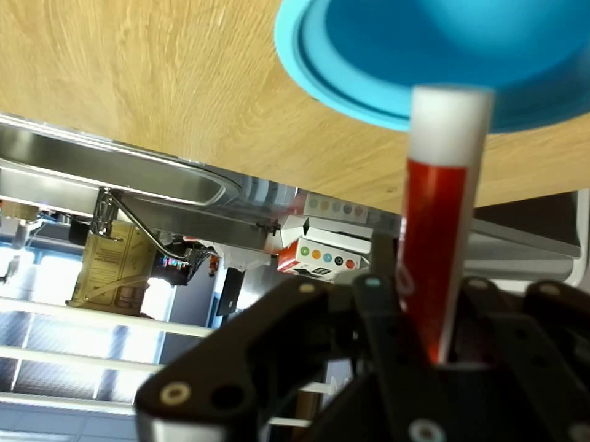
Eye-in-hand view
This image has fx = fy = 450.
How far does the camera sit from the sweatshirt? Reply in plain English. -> I don't see the sweatshirt anywhere in the frame.
